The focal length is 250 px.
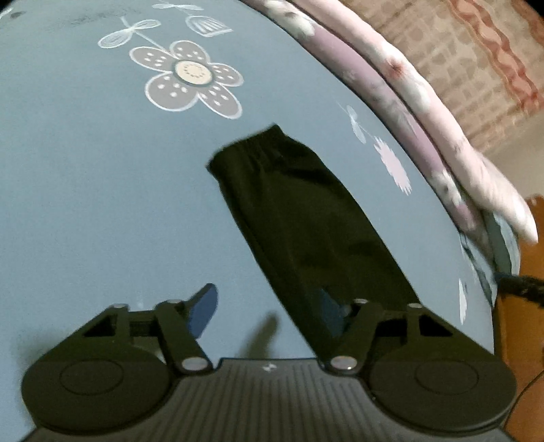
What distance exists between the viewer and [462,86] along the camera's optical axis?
1.470 m

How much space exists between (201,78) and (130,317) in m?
0.310

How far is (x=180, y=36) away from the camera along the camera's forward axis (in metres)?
0.304

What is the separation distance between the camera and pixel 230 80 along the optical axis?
319 mm

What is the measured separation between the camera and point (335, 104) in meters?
0.498

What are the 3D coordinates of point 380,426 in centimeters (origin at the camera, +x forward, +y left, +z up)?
(3.5, -2.2, -4.1)

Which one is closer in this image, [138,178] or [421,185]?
[138,178]

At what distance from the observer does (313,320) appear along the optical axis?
0.701ft

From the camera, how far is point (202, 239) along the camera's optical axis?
19.9 cm

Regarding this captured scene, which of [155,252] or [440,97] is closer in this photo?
[155,252]

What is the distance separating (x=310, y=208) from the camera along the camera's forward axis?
26.6 centimetres

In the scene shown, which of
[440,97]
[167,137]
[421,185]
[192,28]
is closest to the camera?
[167,137]

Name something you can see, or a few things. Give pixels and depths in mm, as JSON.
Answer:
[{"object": "black garment", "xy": [299, 218], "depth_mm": 253}, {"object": "blue flowered sheet", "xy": [85, 204], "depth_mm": 151}]

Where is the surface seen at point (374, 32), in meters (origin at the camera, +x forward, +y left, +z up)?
(0.598, -0.343, 0.638)

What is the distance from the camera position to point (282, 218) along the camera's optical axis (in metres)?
0.238

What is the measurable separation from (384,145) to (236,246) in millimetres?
531

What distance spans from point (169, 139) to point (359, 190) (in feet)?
0.953

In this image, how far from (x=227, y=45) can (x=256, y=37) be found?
14.6cm
